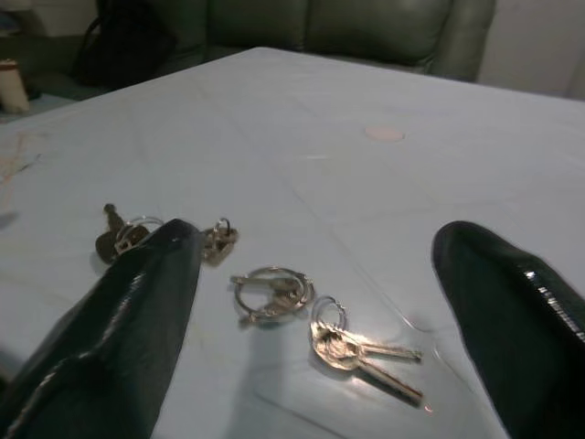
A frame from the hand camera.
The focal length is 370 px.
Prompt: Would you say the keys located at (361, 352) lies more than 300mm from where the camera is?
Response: Nope

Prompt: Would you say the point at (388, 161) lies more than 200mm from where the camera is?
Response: Yep

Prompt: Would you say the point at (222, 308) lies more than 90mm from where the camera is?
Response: Yep

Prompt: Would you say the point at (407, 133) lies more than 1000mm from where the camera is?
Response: Nope

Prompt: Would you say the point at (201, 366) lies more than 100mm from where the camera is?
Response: Yep

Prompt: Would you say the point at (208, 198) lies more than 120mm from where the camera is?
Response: Yep

